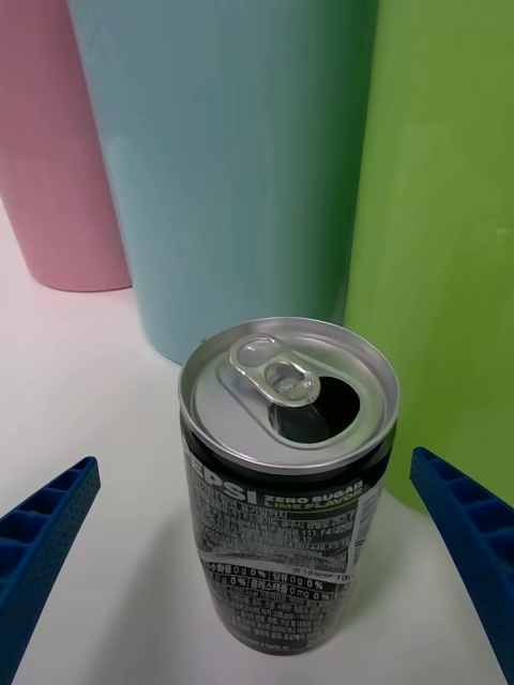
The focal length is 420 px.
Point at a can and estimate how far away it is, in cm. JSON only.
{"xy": [287, 482], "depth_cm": 8.5}
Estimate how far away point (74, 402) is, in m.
0.244
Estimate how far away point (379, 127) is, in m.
0.135
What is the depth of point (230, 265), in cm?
21.6
